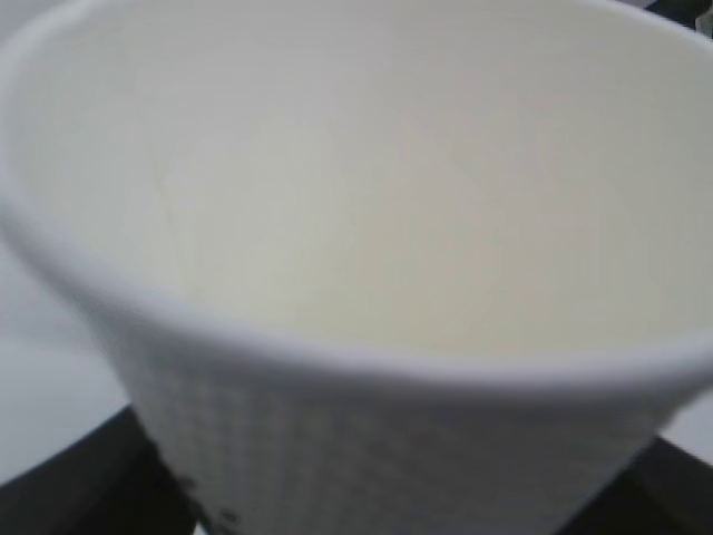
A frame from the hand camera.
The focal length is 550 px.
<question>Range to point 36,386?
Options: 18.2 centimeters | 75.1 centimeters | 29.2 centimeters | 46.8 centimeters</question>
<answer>29.2 centimeters</answer>
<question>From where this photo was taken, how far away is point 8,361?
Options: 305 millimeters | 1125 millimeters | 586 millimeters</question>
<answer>305 millimeters</answer>
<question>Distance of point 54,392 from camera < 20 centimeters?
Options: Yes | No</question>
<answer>No</answer>
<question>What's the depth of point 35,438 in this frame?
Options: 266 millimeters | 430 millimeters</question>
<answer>266 millimeters</answer>
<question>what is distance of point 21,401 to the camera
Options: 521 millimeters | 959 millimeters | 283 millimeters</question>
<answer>283 millimeters</answer>
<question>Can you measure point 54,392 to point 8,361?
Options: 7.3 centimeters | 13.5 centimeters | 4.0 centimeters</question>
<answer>4.0 centimeters</answer>
